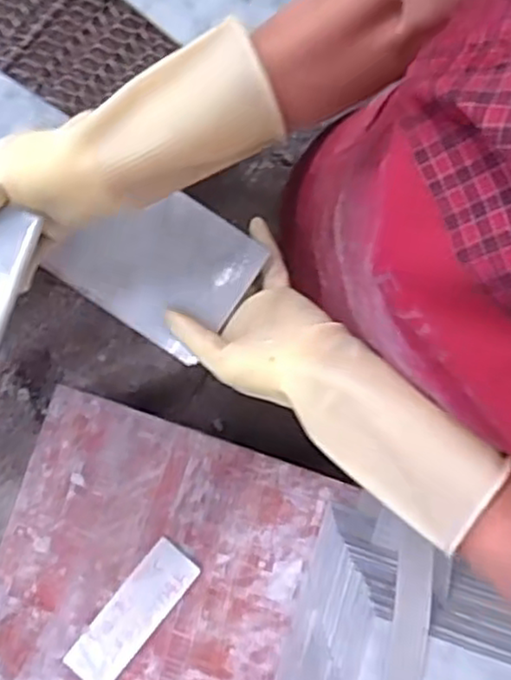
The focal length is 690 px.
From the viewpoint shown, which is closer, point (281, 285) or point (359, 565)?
point (281, 285)

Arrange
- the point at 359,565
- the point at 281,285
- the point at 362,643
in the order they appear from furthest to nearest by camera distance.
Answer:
the point at 359,565
the point at 362,643
the point at 281,285

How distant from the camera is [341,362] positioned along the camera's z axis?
449 mm

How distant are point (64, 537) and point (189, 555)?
0.19 meters

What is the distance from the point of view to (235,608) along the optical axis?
43.72 inches

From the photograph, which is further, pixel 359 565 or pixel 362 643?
pixel 359 565

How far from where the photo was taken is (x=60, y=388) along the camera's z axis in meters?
1.09

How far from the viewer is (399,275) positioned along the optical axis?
326 mm

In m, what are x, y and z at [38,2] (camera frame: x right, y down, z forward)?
(-0.186, -0.290, 0.534)

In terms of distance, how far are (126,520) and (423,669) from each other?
1.575ft

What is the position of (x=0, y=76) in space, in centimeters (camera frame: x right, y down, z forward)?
(-20.6, -21.3, 50.8)

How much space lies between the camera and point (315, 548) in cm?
111.5

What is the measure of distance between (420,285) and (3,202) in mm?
255

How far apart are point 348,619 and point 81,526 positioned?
0.43m

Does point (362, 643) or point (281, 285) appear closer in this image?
point (281, 285)

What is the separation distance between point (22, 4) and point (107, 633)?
35.96 inches

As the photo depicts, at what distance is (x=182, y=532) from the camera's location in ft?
3.62

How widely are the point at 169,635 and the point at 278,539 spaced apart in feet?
0.71

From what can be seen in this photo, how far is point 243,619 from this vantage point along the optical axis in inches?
43.78

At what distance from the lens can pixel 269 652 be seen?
1111 millimetres

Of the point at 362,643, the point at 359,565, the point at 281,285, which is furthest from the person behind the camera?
the point at 359,565

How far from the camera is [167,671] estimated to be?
3.622ft

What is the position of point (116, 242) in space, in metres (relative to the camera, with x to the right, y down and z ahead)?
(-0.108, -0.077, 0.515)
